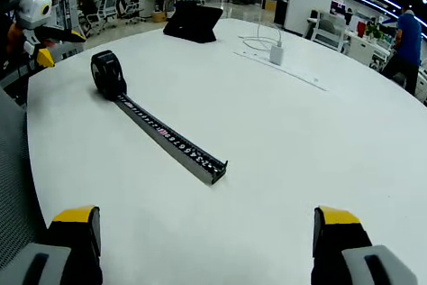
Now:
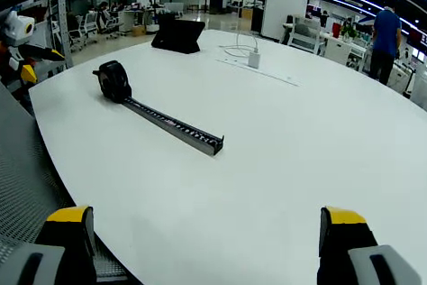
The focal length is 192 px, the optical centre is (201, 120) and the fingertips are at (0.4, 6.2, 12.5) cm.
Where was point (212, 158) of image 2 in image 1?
[209, 187]
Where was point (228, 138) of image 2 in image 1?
[232, 162]
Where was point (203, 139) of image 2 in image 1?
[200, 161]
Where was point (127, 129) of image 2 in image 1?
[116, 134]
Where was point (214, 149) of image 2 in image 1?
[213, 177]
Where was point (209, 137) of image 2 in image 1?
[209, 159]
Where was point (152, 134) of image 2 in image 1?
[143, 144]
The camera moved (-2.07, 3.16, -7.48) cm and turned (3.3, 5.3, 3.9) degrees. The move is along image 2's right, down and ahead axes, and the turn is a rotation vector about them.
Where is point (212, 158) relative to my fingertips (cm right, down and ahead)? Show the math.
In image 1: (209, 187)
Lens distortion: small
Without the rotation = (209, 187) rotated by (-3.3, -5.3, -3.9) degrees = (196, 200)
Shift in y = 200 - 158 = 42 px
Pixels from centre = 200 - 120 = 80 px
Depth = (focal length * move down - pixels from centre * move ahead) / shift = (192 * 3.16 - 80 * (-7.48)) / 42 = (606.72 - (-598.4)) / 42 = 1205.12 / 42 = 28.7 cm
Right of the camera = (x - centre x) * depth / focal length = (212 - 201) * 28.7 / 192 = 1.6 cm
Down from the camera = (y - centre y) * depth / focal length = (158 - 120) * 28.7 / 192 = 5.7 cm
Offset = (right, down, depth) - fingertips = (1.6, 5.7, 28.7) - (0.4, 6.2, 12.5) = (1.2, -0.5, 16.2) cm
Between the fingers? no
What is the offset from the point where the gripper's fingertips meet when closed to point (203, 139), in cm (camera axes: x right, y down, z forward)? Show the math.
In image 1: (200, 161)
Lens distortion: small
Without the rotation = (200, 161) rotated by (-3.3, -5.3, -3.9) degrees = (185, 173)
Shift in y = 173 - 139 = 34 px
Pixels from centre = 173 - 120 = 53 px
Depth = (focal length * move down - pixels from centre * move ahead) / shift = (192 * 3.16 - 53 * (-7.48)) / 34 = (606.72 - (-396.44)) / 34 = 1003.16 / 34 = 29.5 cm
Right of the camera = (x - centre x) * depth / focal length = (203 - 201) * 29.5 / 192 = 0.3 cm
Down from the camera = (y - centre y) * depth / focal length = (139 - 120) * 29.5 / 192 = 2.9 cm
Offset = (right, down, depth) - fingertips = (0.3, 2.9, 29.5) - (0.4, 6.2, 12.5) = (-0.1, -3.3, 17.0) cm
Between the fingers? no
